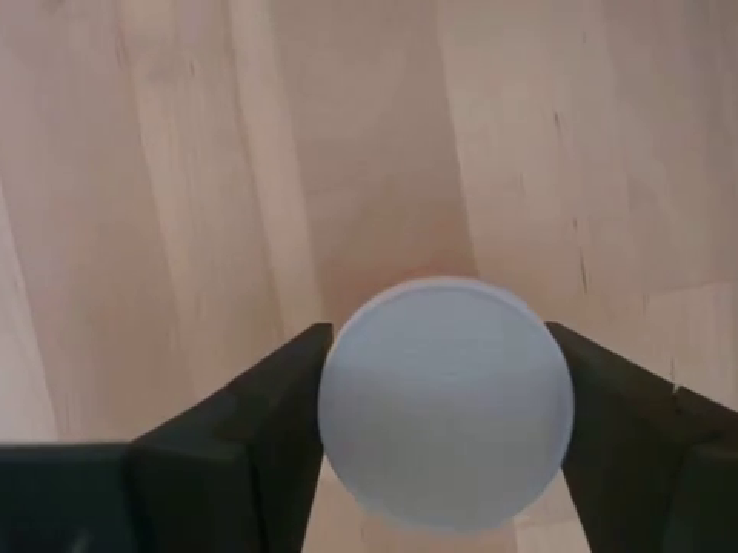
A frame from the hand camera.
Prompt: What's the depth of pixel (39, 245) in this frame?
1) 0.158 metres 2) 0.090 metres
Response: 1)

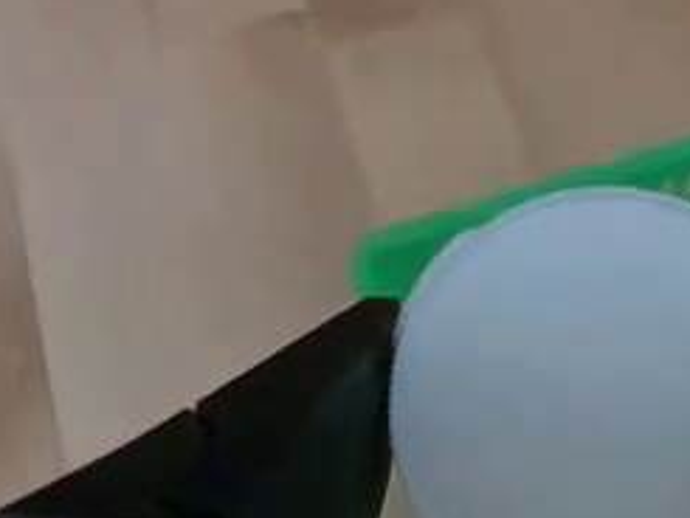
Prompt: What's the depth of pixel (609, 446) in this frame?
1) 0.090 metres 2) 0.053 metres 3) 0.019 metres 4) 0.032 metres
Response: 1)

